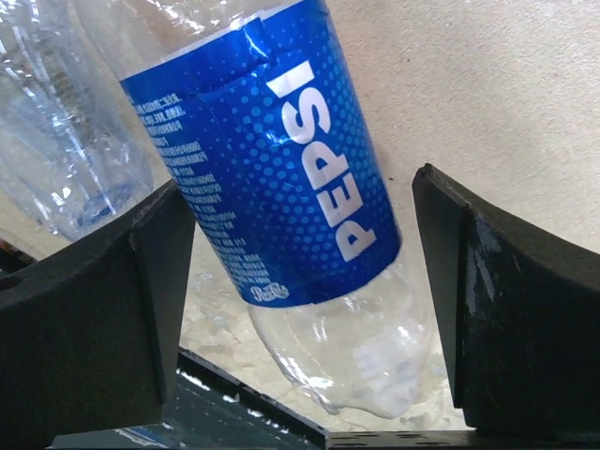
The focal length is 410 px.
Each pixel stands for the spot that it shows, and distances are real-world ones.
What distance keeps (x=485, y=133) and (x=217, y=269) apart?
0.400 ft

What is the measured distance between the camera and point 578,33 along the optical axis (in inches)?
6.28

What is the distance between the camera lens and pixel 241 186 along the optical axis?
0.098 meters

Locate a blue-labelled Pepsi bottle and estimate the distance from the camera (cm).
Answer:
(286, 178), 9.7 cm

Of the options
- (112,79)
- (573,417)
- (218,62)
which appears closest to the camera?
(573,417)

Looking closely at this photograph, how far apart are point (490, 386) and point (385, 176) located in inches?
3.72

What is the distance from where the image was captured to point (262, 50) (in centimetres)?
8.8

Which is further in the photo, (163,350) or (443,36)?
(443,36)

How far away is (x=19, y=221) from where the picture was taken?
15.9cm

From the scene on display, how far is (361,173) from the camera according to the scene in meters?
0.107

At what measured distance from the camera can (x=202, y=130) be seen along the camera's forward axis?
0.309 feet

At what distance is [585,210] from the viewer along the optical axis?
0.557 feet

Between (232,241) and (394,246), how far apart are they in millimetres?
47

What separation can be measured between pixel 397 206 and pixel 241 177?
88 mm

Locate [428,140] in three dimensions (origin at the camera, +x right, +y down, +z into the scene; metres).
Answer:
(0.052, -0.034, 0.164)

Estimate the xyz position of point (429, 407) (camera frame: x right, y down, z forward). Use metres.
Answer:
(0.058, 0.082, 0.182)

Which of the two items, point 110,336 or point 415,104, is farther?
point 415,104

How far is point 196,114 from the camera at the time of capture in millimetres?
93
